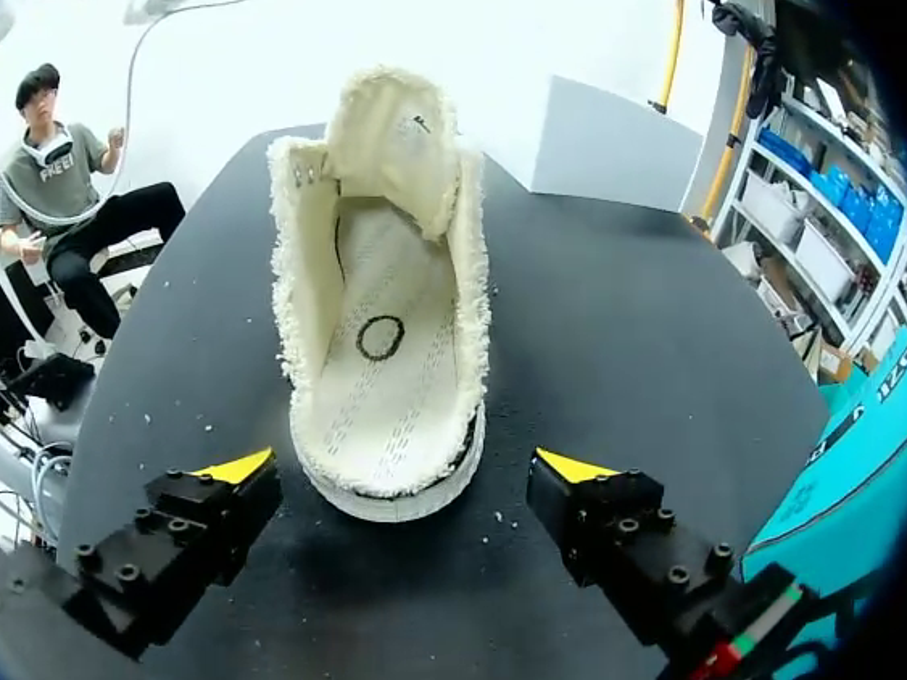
The width across the shoe works out to 8 cm.
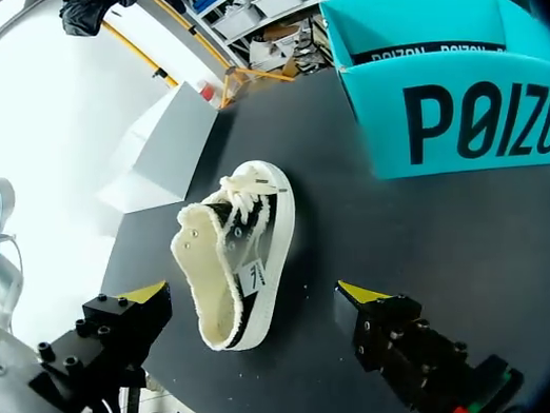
The width across the whole shoe works out to 13 cm.
